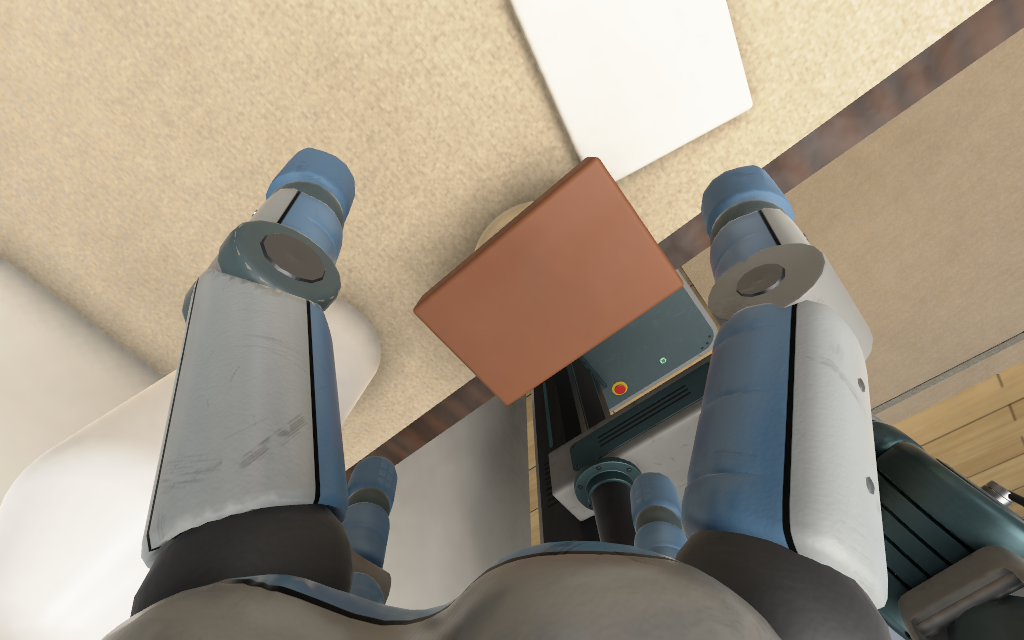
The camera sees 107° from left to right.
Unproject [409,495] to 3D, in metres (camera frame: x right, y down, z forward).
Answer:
(-0.163, 0.280, 0.610)

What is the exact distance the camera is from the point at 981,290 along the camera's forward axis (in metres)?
1.278

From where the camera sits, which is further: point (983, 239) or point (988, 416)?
point (988, 416)

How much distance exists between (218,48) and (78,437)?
11.72 inches

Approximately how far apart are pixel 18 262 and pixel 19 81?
173mm

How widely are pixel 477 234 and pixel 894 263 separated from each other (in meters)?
1.559

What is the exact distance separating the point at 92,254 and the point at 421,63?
37.1 centimetres

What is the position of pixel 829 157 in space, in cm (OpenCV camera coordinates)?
(28.4, -14.6, 34.3)

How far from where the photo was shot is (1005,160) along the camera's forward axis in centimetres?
112.0

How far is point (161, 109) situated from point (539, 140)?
0.320 meters

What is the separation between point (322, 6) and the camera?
0.293 meters

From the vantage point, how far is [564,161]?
1.095ft

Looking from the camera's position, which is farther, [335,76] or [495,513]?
[495,513]

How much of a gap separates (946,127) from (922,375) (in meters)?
0.864

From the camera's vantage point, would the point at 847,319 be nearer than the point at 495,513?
Yes

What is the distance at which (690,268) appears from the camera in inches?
49.66

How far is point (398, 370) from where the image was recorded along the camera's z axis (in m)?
0.420

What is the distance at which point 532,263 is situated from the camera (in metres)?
0.287

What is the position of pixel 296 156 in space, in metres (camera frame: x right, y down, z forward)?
(-0.064, -0.048, 0.113)

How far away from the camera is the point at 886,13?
11.41 inches

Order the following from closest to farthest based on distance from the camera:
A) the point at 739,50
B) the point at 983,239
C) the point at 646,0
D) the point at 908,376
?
the point at 646,0
the point at 739,50
the point at 983,239
the point at 908,376

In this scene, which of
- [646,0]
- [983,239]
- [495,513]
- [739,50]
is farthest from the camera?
[983,239]

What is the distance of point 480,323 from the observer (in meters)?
0.307
